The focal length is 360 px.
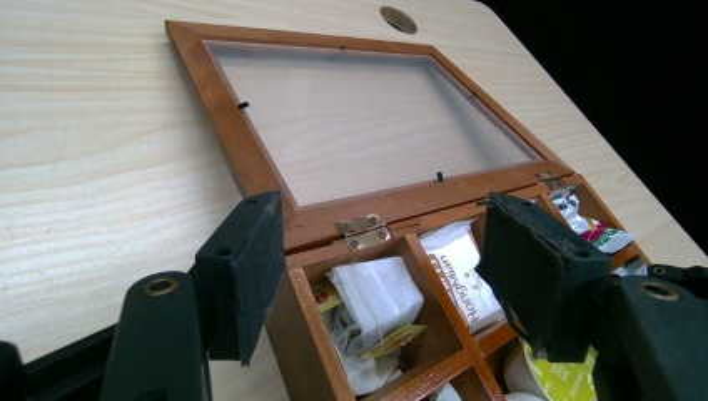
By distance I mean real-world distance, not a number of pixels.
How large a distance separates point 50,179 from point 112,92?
2.59 inches

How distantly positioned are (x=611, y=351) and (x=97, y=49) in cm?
28.4

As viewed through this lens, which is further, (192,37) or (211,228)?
(192,37)

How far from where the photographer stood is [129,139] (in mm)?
197

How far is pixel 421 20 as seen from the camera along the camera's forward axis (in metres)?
0.446

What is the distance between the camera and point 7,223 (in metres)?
0.154

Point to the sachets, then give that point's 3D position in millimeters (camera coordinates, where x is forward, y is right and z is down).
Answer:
(455, 268), at (199, 55, 37)

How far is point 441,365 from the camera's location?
0.147 m

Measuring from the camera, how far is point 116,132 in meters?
0.196

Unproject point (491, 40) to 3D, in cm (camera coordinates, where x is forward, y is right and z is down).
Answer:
(50.6, 19.3, -22.4)

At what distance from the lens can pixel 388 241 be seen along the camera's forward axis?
0.171 meters

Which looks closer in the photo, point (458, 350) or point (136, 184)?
point (458, 350)

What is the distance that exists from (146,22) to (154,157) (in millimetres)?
118

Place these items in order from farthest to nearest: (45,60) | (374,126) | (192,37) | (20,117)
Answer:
1. (374,126)
2. (192,37)
3. (45,60)
4. (20,117)

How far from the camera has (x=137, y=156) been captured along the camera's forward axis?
0.194 meters

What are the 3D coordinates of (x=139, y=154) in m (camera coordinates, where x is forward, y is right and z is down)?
(0.195, -0.116, -0.025)

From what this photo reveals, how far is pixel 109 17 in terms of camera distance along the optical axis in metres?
0.238

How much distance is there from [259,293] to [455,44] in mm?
448
